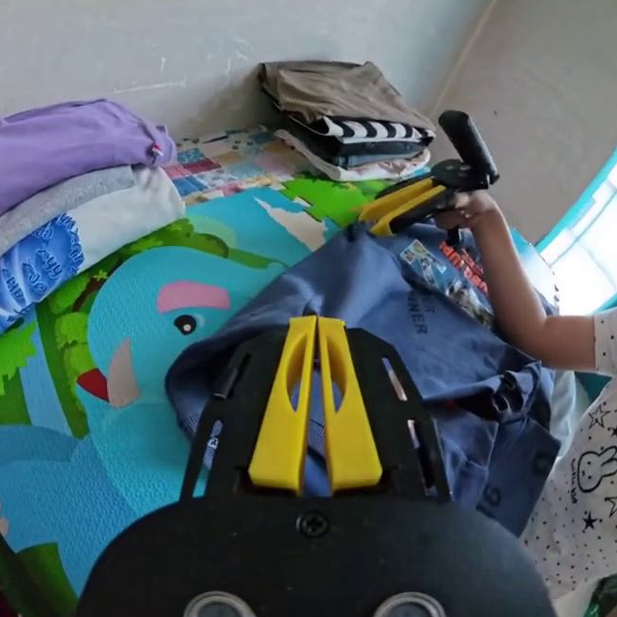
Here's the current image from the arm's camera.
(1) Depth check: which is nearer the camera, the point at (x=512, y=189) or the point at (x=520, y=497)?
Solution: point at (x=520, y=497)
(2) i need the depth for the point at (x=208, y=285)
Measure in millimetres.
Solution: 344
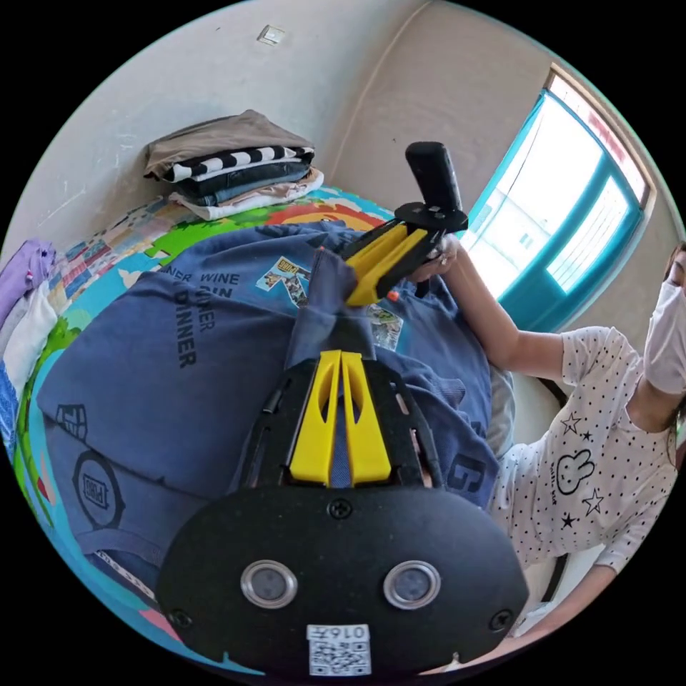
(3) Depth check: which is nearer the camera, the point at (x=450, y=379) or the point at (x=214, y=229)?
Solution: point at (x=450, y=379)
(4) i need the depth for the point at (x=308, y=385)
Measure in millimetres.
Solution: 94
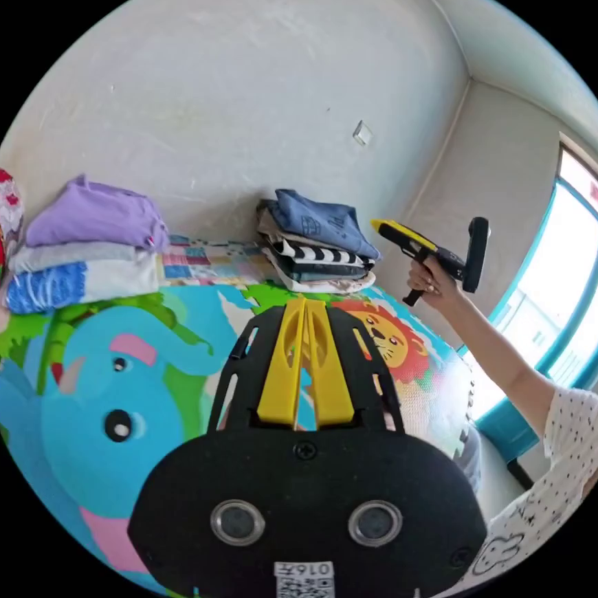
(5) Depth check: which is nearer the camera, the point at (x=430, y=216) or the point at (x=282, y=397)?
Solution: point at (x=282, y=397)
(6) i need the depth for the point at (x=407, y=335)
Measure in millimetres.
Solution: 660
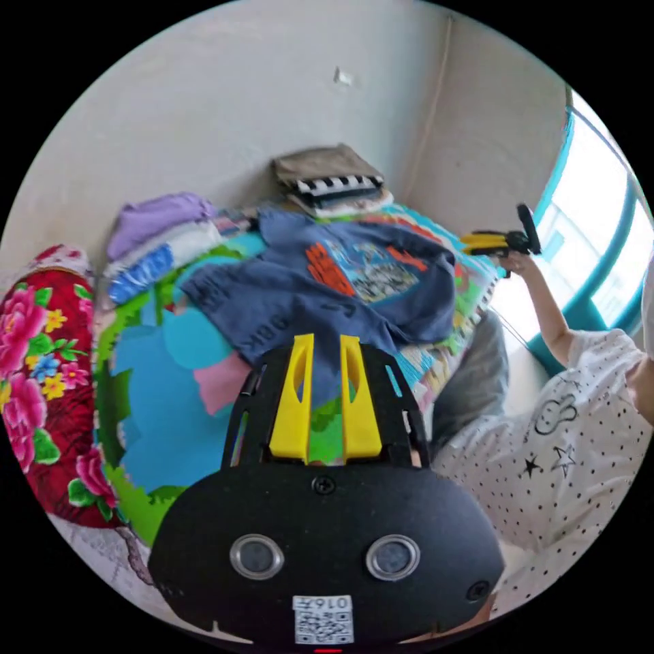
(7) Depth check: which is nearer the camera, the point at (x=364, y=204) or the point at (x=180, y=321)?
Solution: point at (x=180, y=321)
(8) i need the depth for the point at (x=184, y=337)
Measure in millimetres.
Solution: 348
